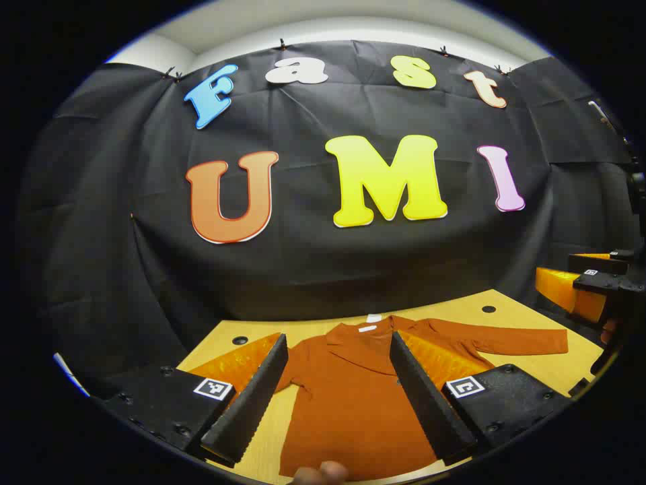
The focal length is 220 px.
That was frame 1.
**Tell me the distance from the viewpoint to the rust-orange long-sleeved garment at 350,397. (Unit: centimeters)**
about 31.5 cm

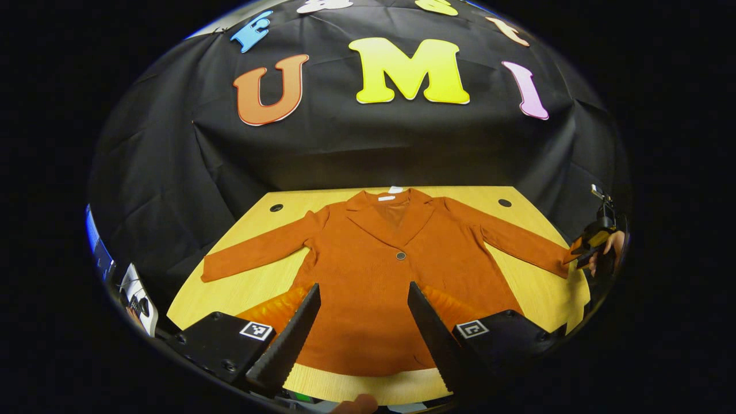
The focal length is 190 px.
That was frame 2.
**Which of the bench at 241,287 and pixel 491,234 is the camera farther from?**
pixel 491,234

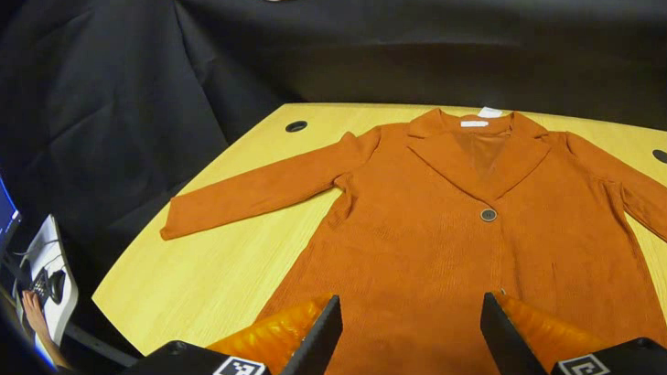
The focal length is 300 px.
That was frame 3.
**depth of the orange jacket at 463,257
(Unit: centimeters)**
about 30.0 cm

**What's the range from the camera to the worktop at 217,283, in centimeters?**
about 36.0 cm

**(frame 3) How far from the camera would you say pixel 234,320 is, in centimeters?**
about 30.8 cm

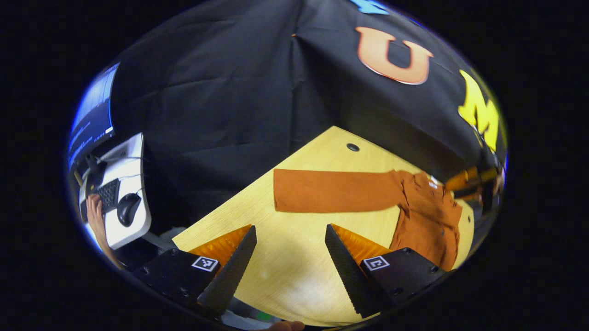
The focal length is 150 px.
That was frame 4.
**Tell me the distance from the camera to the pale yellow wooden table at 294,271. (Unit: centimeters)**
about 18.5 cm

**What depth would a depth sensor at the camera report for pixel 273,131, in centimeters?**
about 70.8 cm

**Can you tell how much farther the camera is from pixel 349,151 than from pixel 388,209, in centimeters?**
about 20.0 cm

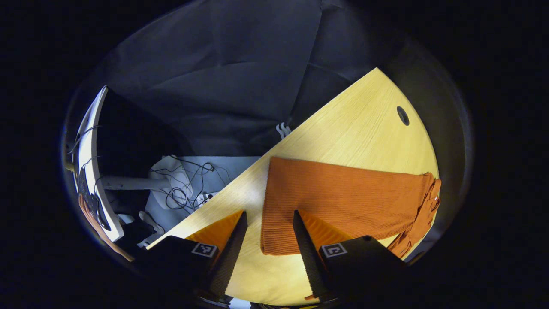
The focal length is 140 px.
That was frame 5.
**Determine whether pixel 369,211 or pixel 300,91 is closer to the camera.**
pixel 369,211

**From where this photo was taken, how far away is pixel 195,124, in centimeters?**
about 72.2 cm

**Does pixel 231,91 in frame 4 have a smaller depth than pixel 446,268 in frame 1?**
yep

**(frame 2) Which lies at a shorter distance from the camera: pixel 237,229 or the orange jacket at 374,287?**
the orange jacket at 374,287

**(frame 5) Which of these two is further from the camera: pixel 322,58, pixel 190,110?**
pixel 190,110

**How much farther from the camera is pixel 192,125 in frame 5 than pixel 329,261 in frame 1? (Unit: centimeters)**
12.2 cm

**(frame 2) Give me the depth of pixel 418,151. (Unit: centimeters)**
about 53.2 cm

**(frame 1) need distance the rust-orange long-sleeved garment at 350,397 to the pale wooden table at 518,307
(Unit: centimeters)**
about 62.4 cm

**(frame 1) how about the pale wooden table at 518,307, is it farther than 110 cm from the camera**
nope

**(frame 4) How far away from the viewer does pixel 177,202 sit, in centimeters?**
about 75.8 cm

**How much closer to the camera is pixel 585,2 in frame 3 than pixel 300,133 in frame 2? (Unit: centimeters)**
26.9 cm

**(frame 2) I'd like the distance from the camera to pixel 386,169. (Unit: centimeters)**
about 59.4 cm

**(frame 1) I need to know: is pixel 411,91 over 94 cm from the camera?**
nope

